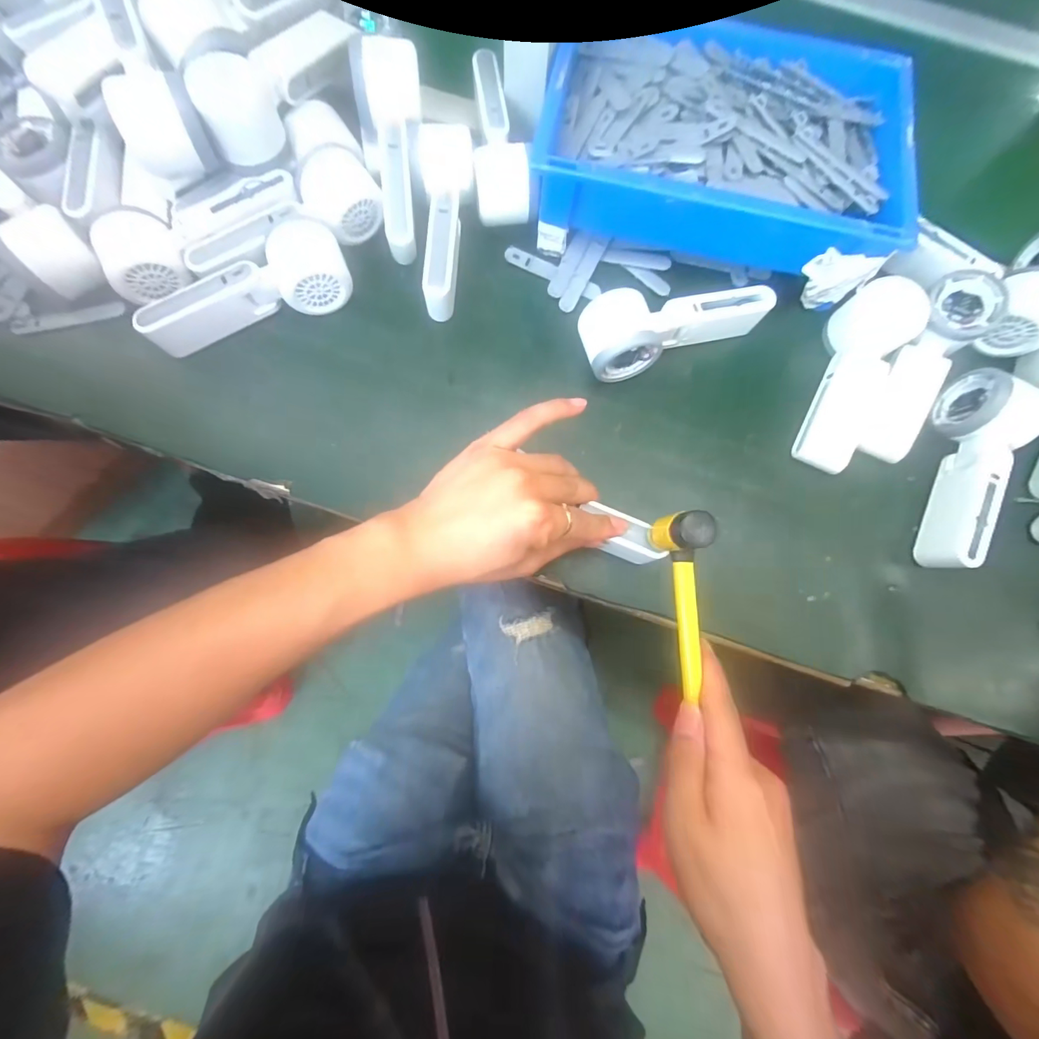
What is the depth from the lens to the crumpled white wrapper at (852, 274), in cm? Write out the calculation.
Edges: (814, 310), (891, 255)
True span across the line of sight ≈ 8.2 cm
Apparent span = √((891 - 814)² + (310 - 255)²) = 95 px
Focal length ≈ 460 px
Depth = focal length · true span / apparent span = 460 · 8.2 / 95 = 39.7 cm
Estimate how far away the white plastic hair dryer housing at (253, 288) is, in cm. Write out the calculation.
Edges: (153, 344), (334, 235)
True span across the line of sight ≈ 17.8 cm
Apparent span = √((334 - 153)² + (344 - 235)²) = 211 px
Depth = focal length · true span / apparent span = 460 · 17.8 / 211 = 38.8 cm
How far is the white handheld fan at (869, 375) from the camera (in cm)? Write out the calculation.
Edges: (904, 278), (809, 464)
True span across the line of sight ≈ 17.5 cm
Apparent span = √((904 - 809)² + (464 - 278)²) = 209 px
Depth = focal length · true span / apparent span = 460 · 17.5 / 209 = 38.5 cm
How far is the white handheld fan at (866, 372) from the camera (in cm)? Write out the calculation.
Edges: (902, 277), (799, 461)
True span across the line of sight ≈ 18.1 cm
Apparent span = √((902 - 799)² + (461 - 277)²) = 211 px
Depth = focal length · true span / apparent span = 460 · 18.1 / 211 = 39.5 cm
